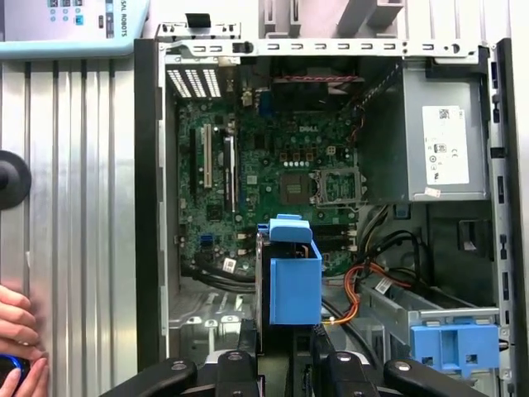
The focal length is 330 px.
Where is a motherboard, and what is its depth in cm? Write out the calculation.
Pixel: (252, 165)
Edge pixels: (180, 188), (363, 188)
Apparent size = 363 - 180 = 183 px
True size ≈ 24.5 cm
Distance from the camera = focal length × true size / apparent size = 330 × 24.5 / 183 = 44.2 cm
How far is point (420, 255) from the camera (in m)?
0.461
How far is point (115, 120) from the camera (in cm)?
46.7
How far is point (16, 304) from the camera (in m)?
0.428
